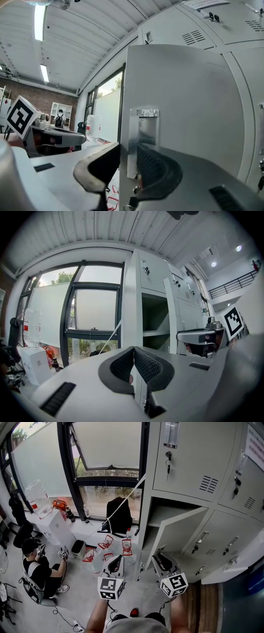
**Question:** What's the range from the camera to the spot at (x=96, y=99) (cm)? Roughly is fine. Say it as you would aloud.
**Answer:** Two hundred sixty-three centimetres.

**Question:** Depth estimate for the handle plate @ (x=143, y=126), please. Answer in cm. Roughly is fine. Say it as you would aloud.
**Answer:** Eleven centimetres.

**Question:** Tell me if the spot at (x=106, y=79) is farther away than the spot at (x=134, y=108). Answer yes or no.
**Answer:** Yes.

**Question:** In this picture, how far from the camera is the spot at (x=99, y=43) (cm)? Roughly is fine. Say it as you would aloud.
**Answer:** One hundred thirty-six centimetres.

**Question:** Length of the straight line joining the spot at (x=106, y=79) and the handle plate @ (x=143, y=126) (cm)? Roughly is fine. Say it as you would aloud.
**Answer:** Two hundred fifty-three centimetres.

